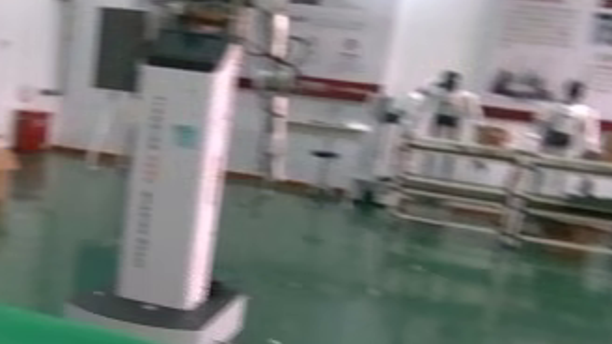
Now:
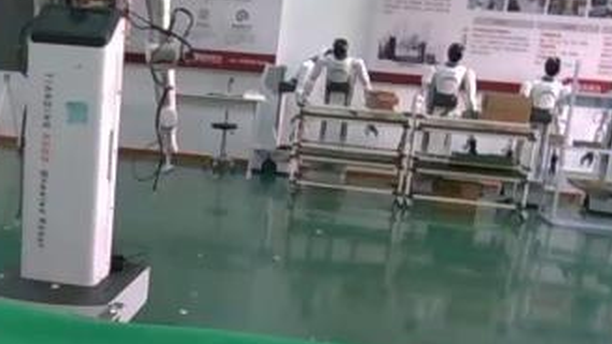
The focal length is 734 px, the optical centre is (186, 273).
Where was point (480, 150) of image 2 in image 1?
[597, 193]
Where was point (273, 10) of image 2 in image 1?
[383, 39]
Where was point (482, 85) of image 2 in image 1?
[604, 124]
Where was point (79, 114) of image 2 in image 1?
[187, 138]
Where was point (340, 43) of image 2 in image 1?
[450, 76]
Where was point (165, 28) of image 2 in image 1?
[277, 56]
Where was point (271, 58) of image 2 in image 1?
[377, 88]
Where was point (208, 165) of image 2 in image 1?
[306, 193]
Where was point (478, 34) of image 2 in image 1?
[601, 72]
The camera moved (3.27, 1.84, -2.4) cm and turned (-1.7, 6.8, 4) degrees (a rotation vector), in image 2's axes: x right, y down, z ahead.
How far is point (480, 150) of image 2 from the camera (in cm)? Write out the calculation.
In image 1: (597, 193)
Lens distortion: small
With the camera's turn undone = (597, 193) rotated by (1.7, -6.8, -4) degrees = (484, 152)
Shift in x = 484 - 480 = 4 px, too small to triangulate
Depth ≈ 592.1 cm
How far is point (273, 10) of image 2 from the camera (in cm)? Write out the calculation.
In image 1: (383, 39)
Lens distortion: small
With the camera's turn undone = (383, 39) rotated by (1.7, -6.8, -4) degrees = (276, 10)
Shift in x = 276 - 273 = 3 px, too small to triangulate
Depth ≈ 638.3 cm
